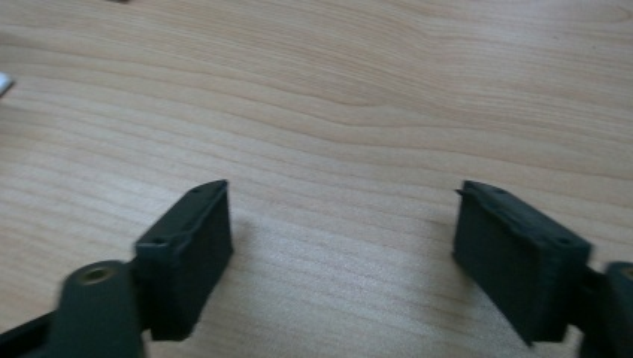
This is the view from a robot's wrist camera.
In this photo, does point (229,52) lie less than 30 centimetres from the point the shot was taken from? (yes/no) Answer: Yes
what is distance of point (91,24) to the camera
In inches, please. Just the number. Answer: 6.0
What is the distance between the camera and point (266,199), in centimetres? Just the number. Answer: 11.4
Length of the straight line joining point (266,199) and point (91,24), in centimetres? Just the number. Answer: 12.7
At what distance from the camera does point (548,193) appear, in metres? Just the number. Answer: 0.116
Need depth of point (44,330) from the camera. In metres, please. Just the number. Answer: 0.058
